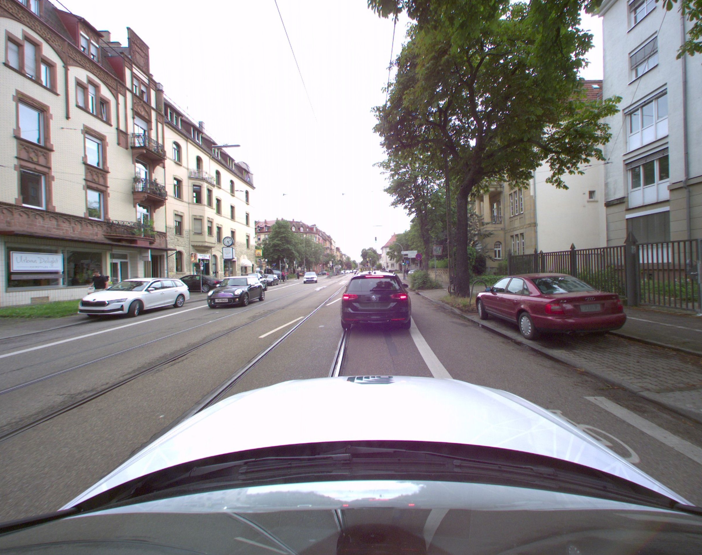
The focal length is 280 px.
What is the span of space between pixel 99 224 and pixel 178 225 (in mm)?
8803

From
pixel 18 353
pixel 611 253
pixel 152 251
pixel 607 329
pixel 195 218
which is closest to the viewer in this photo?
pixel 607 329

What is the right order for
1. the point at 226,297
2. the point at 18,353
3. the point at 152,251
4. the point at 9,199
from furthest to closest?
the point at 152,251 > the point at 9,199 > the point at 226,297 > the point at 18,353

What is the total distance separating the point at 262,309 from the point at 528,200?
23439 millimetres

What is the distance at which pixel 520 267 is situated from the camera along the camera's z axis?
14.9m

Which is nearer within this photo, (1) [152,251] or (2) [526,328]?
(2) [526,328]

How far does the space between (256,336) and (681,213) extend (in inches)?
721

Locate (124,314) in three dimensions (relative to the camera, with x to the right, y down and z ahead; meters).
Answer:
(-8.64, 1.38, 11.38)

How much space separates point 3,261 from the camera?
14.7m

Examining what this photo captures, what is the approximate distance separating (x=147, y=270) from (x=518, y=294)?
27200mm

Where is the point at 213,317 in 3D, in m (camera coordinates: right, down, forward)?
(-4.81, 1.39, 10.31)

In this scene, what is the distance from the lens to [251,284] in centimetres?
1465

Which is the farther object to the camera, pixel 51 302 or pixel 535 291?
pixel 51 302

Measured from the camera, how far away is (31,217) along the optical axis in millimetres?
15841

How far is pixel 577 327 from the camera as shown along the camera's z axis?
5.30 m

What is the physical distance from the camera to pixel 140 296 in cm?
1195

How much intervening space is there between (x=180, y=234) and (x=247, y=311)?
2164 centimetres

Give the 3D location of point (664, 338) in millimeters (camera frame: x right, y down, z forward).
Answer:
(5999, 1143, 5082)

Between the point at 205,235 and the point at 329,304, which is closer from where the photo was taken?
the point at 329,304

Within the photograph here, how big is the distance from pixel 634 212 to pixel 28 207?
1266 inches

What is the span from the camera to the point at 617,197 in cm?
1478

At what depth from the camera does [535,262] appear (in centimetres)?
1344

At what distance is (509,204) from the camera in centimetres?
2653
